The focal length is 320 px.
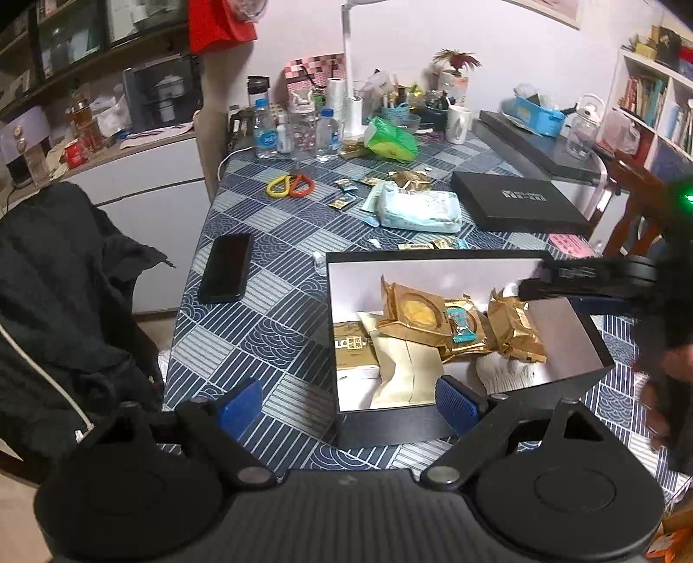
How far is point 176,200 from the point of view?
0.894 m

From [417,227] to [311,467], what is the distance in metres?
0.448

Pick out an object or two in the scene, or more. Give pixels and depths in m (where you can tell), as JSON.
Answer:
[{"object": "pale blue wipes pack", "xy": [416, 210], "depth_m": 0.577}, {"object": "open black box", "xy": [433, 256], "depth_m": 0.393}, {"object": "phone", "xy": [225, 269], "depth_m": 0.509}, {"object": "dark jacket", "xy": [56, 303]}, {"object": "small blue sachet", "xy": [463, 329], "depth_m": 0.389}, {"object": "white glove", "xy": [506, 368], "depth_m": 0.371}]

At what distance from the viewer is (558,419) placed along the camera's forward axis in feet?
0.245

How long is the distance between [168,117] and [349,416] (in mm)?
1026

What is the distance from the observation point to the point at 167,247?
3.342ft

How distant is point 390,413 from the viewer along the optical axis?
259mm

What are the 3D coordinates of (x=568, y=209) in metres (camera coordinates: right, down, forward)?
(0.548, -0.235, 0.643)

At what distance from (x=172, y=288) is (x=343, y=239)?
927 millimetres

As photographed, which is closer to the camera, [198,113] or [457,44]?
[198,113]

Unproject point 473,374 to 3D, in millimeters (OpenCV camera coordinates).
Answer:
(162, 91, 389)

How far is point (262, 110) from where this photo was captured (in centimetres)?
73.0

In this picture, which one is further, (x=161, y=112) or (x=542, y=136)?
(x=542, y=136)

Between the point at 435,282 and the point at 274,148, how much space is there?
65.2 centimetres

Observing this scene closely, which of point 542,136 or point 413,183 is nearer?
point 413,183

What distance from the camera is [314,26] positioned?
836 millimetres

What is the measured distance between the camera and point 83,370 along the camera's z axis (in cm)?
35.1

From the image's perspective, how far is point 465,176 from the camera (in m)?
0.696
